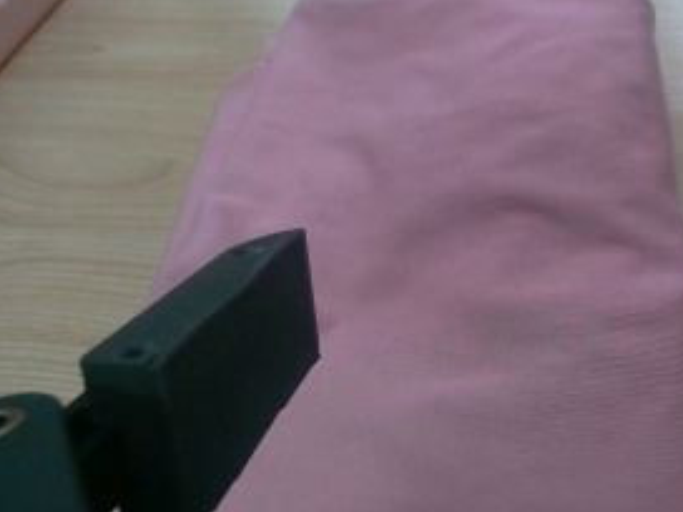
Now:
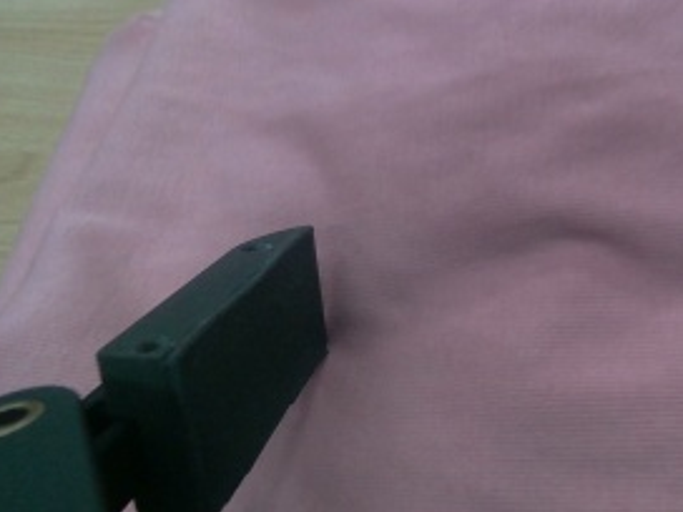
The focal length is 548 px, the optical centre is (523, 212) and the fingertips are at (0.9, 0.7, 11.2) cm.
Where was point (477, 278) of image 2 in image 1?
[462, 233]
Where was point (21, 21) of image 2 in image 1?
[160, 66]
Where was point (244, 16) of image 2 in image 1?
[321, 68]
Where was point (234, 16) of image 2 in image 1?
[315, 67]
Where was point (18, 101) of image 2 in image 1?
[161, 124]
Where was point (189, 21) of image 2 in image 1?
[284, 70]
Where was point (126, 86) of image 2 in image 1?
[244, 113]
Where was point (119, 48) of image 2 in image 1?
[237, 88]
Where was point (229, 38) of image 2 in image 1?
[311, 83]
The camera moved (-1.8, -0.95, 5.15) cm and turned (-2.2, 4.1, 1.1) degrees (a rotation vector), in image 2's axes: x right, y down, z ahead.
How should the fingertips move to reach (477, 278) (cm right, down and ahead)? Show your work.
Same point in image 1: (462, 233)
Lens distortion: small
Without the rotation = (462, 233) rotated by (2.2, -4.1, -1.1) degrees = (422, 214)
Disparity in y = 214 - 278 = -64 px
Pixels from centre = 214 - 212 = 2 px
Depth = (focal length · move down - pixels from centre · move ahead) / disparity = (548 · (-0.95) - 2 · 5.15) / (-64) = (-520.6 - 10.3) / (-64) = -530.9 / (-64) = 8.3 cm
Right of the camera = (x - centre x) · depth / focal length = (477 - 523) · 8.3 / 548 = -0.7 cm
Down from the camera = (y - centre y) · depth / focal length = (278 - 212) · 8.3 / 548 = 1.0 cm
Offset = (right, down, depth) - fingertips = (-0.7, 1.0, 8.3) - (0.9, 0.7, 11.2) = (-1.6, 0.3, -2.9) cm
Between the fingers? maybe
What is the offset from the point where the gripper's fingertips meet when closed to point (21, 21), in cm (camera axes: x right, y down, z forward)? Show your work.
Same point in image 1: (160, 66)
Lens distortion: small
Without the rotation = (160, 66) rotated by (2.2, -4.1, -1.1) degrees = (93, 43)
Disparity in x = 93 - 21 = 72 px
Pixels from centre = 93 - 523 = -430 px
Depth = (focal length · move right - pixels from centre · move ahead) / disparity = (548 · (-1.8) - (-430) · 5.15) / 72 = (-986.4 - (-2214.5)) / 72 = 1228.1 / 72 = 17.1 cm
Right of the camera ≈ -15.8 cm
Down from the camera ≈ -6.1 cm
Offset = (right, down, depth) - fingertips = (-15.8, -6.1, 17.1) - (0.9, 0.7, 11.2) = (-16.7, -6.8, 5.9) cm
Between the fingers? no
